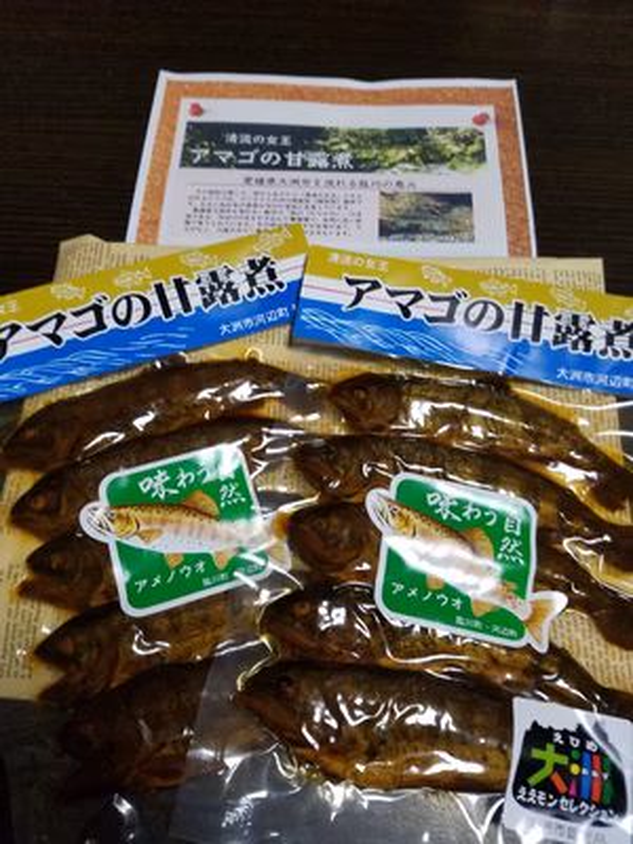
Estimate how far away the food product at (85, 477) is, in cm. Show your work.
Edges: (10, 514), (273, 425)
True size ≈ 11.9 cm
Apparent size = √((273 − 10)² + (514 − 425)²) = 278 px
Focal length ≈ 630 px
Depth = focal length × true size ÷ apparent size = 630 × 11.9 ÷ 278 = 27.0 cm
